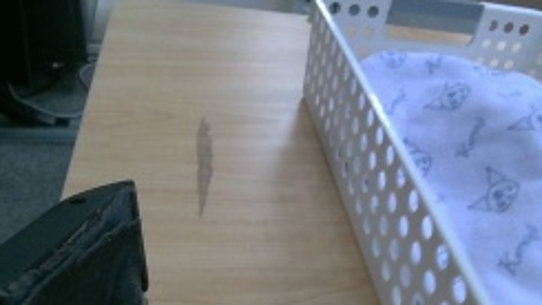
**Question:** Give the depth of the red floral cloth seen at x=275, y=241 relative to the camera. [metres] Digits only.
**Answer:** not in view

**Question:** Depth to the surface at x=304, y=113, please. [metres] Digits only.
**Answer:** 0.360

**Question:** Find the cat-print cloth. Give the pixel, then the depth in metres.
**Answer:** x=505, y=180, 0.247 m

